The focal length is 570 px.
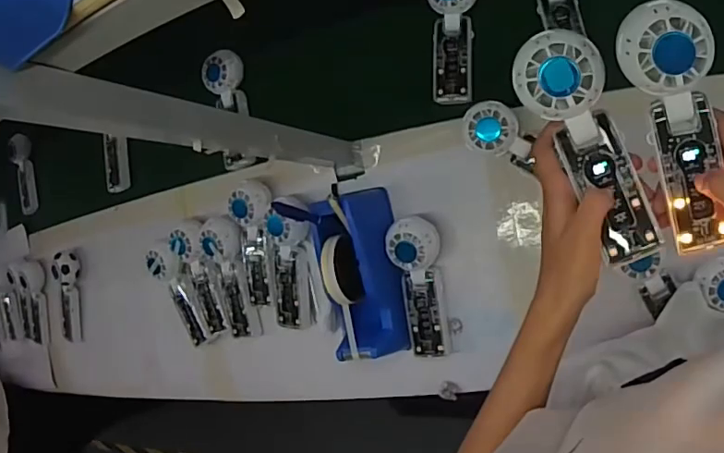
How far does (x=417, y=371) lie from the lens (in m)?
0.69

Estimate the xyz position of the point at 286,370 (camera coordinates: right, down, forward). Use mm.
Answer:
(-114, 195, 778)

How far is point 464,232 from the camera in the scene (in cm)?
68.5

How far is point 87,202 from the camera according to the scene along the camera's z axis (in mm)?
969

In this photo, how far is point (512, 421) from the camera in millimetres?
400

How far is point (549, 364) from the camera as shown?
0.39 m

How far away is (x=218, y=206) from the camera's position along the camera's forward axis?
2.670 feet

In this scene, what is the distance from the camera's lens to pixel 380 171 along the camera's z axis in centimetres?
71.9

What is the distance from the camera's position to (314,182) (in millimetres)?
774

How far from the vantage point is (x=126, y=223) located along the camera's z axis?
0.91 metres

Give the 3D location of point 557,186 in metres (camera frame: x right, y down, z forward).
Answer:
(0.133, -0.028, 0.372)

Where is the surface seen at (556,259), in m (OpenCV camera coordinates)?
(0.129, 0.022, 0.362)
